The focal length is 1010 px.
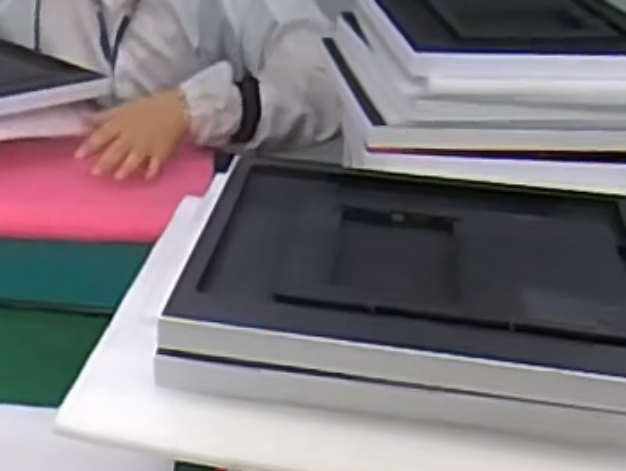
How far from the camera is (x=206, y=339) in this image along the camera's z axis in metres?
0.562

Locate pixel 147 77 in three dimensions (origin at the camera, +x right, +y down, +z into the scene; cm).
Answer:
(-21.7, -20.4, 133.3)

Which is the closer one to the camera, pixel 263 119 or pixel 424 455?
pixel 424 455

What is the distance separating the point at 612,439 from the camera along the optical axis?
0.561 metres

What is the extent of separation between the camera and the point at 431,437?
58.9 cm

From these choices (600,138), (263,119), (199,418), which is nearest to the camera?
(199,418)

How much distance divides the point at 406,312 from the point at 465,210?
16.0 centimetres

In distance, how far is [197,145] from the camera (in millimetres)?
1184

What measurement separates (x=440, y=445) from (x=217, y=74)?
2.322 ft

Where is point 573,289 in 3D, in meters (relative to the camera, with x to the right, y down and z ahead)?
(0.149, 0.032, 0.597)

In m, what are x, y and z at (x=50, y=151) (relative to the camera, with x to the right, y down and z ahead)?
(-0.288, -0.092, 1.104)

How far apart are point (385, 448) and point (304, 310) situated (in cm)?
9.9

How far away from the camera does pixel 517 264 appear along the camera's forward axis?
62.3cm

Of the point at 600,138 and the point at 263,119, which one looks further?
the point at 263,119

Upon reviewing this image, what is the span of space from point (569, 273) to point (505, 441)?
4.30 inches

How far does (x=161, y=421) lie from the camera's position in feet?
1.824

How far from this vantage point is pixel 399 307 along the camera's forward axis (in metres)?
0.560

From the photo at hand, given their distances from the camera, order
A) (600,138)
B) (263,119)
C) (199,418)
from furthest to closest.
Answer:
(263,119), (600,138), (199,418)

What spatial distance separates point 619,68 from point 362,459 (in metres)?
0.476

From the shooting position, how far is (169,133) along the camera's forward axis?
1175 mm

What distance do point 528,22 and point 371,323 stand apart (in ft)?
1.671

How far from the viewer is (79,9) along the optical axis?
1318 millimetres
